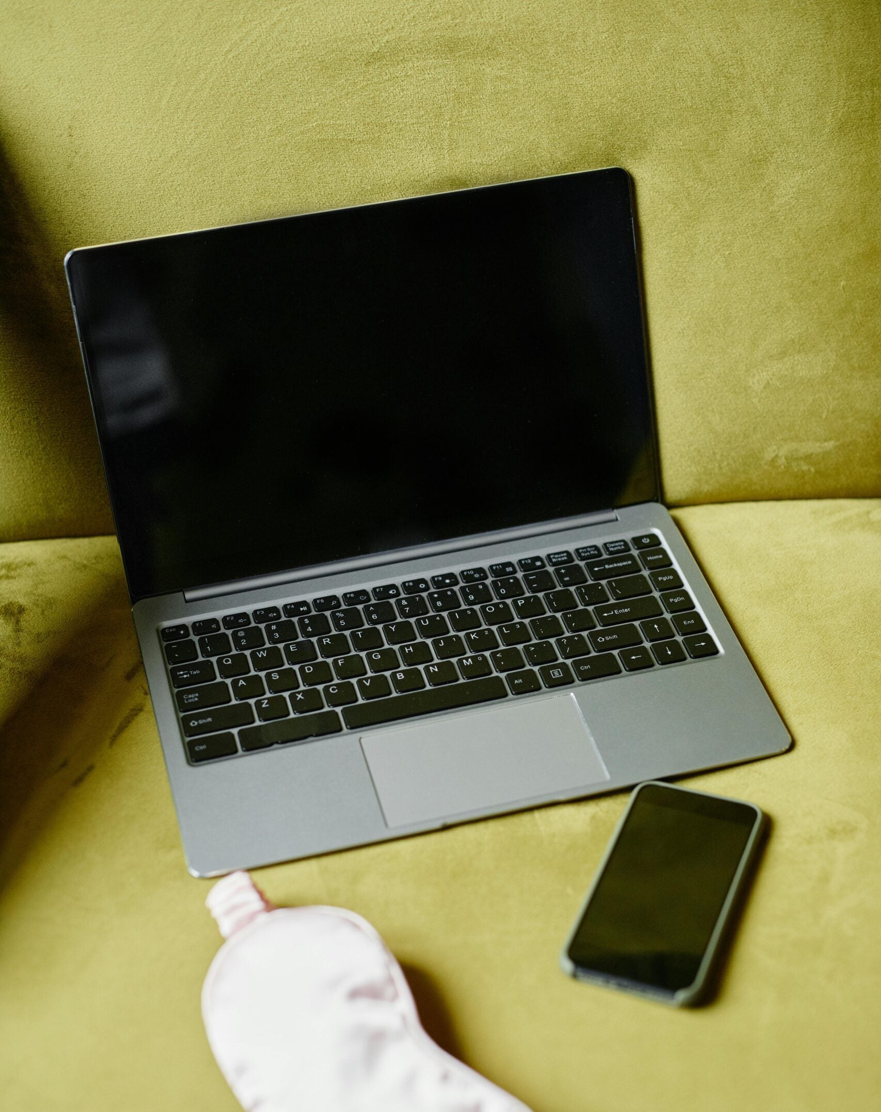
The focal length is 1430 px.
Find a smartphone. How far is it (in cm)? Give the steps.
Location: (665, 894)
Endpoints: (616, 987), (717, 796)
Apparent span = √((717 − 616)² + (987 − 796)²) = 216 px
Real span ≈ 10.0 cm
Depth = focal length × real span / apparent span = 1430 × 10.0 / 216 = 66.2 cm
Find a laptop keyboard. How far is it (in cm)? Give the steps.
Location: (430, 644)
Endpoints: (177, 693), (689, 595)
Apparent span = √((689 − 177)² + (693 − 595)²) = 521 px
Real span ≈ 28.2 cm
Depth = focal length × real span / apparent span = 1430 × 28.2 / 521 = 77.4 cm
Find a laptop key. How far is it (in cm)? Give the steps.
Location: (425, 702)
Endpoints: (344, 718), (504, 685)
Apparent span = √((504 − 344)² + (718 − 685)²) = 163 px
Real span ≈ 8.5 cm
Depth = focal length × real span / apparent span = 1430 × 8.5 / 163 = 74.6 cm
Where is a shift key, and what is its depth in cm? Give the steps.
Location: (217, 719)
Endpoints: (184, 726), (253, 712)
Apparent span = √((253 − 184)² + (726 − 712)²) = 70 px
Real span ≈ 3.6 cm
Depth = focal length × real span / apparent span = 1430 × 3.6 / 70 = 73.5 cm
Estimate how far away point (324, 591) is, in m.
0.81
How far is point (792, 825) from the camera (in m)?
0.70
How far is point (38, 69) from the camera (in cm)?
79.1
